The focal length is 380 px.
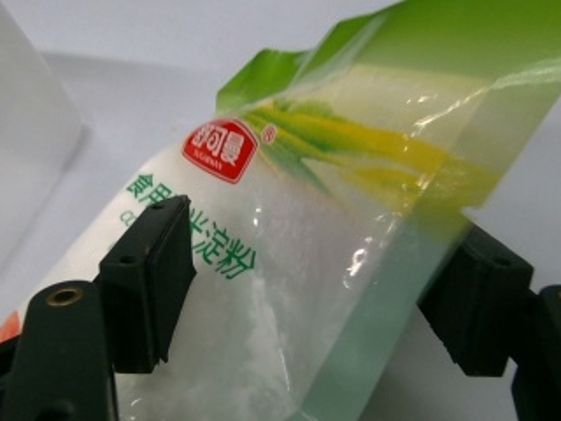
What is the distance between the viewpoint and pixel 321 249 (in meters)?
0.09

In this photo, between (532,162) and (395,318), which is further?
(532,162)

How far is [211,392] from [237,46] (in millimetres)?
188

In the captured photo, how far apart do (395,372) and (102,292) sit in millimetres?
101

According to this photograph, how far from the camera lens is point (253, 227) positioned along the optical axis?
0.10 meters

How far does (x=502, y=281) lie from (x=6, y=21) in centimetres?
18.4

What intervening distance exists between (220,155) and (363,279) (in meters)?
0.07

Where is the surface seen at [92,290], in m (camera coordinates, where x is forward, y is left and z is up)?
(0.066, 0.033, -0.014)

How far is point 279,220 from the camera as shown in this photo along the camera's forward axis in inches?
3.87

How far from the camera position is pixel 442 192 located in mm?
75

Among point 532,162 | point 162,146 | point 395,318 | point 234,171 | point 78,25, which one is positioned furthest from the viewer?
point 78,25

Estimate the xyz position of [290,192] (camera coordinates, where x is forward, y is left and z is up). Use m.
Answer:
(0.098, -0.002, 0.005)

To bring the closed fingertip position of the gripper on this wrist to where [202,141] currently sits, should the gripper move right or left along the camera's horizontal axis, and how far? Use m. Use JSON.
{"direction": "left", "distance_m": 0.030}

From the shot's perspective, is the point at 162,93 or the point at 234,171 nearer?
the point at 234,171

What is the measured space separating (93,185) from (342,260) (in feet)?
0.50

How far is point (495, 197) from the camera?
6.03 inches

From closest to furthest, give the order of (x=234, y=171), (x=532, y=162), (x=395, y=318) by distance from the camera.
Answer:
1. (x=395, y=318)
2. (x=234, y=171)
3. (x=532, y=162)

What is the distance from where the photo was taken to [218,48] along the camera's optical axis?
0.720 ft

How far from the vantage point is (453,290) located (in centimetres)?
8.0

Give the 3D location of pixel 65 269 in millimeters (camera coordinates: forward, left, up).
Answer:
(118, 69, -19)

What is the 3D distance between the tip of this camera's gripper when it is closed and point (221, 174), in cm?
2.9

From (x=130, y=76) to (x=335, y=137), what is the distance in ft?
0.58

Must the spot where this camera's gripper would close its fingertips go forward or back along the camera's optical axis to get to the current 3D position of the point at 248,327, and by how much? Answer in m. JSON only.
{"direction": "back", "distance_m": 0.019}

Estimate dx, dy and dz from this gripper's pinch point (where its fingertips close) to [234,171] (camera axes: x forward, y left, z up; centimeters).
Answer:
(0.3, 1.8, 1.8)

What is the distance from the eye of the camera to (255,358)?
3.50 inches

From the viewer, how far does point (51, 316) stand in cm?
5.9
